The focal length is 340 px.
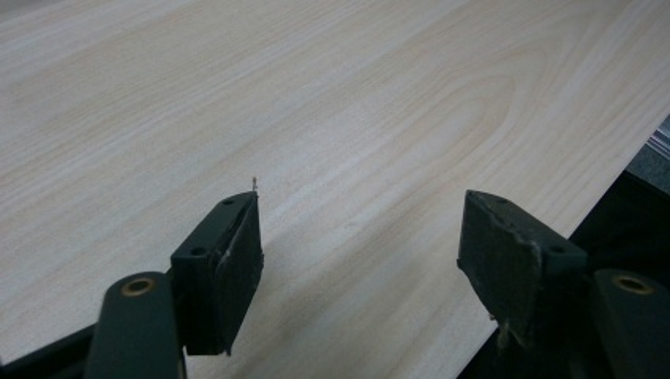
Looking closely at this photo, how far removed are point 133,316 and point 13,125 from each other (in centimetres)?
12.3

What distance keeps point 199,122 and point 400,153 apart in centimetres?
8.2

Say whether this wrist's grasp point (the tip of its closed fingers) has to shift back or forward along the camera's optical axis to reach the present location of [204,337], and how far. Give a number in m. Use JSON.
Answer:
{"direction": "back", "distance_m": 0.048}

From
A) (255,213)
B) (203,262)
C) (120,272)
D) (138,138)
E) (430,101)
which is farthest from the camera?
(430,101)

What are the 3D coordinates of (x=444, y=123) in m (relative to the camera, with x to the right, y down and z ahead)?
(0.047, -0.028, 0.148)

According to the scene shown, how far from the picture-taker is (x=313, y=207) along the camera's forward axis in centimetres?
12.7

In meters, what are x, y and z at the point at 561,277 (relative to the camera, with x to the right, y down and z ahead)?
(0.044, 0.017, 0.065)

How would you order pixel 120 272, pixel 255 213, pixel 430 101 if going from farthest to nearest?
pixel 430 101 > pixel 120 272 > pixel 255 213

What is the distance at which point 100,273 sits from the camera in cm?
11.0

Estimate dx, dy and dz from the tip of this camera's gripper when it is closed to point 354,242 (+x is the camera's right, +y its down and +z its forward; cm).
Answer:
(-0.3, 1.1, 0.9)

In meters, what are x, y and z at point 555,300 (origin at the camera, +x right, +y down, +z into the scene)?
(0.043, 0.022, 0.067)

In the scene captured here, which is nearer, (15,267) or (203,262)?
(203,262)

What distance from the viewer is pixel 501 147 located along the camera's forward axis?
14.6cm

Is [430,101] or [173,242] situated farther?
[430,101]

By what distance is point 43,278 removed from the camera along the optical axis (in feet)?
0.353

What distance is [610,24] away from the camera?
7.35 inches

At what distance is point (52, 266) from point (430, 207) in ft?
0.427

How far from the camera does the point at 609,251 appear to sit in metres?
0.233

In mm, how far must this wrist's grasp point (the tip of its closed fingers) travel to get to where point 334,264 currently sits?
21

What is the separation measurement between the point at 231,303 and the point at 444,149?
106 mm

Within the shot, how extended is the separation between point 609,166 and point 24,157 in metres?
0.233

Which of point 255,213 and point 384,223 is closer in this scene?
point 255,213

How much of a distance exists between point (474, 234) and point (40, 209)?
5.50 inches

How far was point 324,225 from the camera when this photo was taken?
0.124 metres

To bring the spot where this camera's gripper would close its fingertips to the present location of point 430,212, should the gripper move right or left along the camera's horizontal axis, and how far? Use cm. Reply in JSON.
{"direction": "right", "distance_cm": 2.7}

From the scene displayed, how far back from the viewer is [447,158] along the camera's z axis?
0.141m

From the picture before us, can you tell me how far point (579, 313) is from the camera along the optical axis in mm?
66
